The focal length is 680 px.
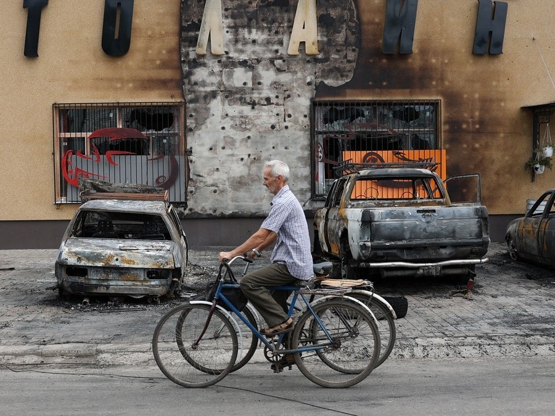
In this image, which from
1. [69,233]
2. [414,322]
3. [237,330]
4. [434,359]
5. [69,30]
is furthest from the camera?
[69,30]

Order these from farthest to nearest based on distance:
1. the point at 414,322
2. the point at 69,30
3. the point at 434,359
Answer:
the point at 69,30, the point at 414,322, the point at 434,359

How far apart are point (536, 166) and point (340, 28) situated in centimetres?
538

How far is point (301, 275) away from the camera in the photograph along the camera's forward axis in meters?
5.48

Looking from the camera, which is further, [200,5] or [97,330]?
[200,5]

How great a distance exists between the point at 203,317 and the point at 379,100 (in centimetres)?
1052

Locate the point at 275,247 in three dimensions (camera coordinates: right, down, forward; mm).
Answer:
(-17, 331, 5684)

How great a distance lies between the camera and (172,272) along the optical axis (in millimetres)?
9002

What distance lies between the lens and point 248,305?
5653 mm

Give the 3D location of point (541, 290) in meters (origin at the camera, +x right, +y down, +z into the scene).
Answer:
(3.81, 1.20, 9.67)

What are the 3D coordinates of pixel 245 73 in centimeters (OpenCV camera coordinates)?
(-70, -299, 1510)

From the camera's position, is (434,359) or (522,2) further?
(522,2)

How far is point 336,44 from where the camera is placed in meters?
15.1

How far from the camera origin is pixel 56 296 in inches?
380

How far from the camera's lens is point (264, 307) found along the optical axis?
548 cm

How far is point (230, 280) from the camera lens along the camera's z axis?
562 cm

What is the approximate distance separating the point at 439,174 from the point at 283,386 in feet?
34.2

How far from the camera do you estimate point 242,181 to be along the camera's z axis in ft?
49.6

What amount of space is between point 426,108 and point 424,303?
7427 millimetres

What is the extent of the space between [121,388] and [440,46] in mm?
11927

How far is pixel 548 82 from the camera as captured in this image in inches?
602

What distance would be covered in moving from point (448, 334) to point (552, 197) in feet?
17.0
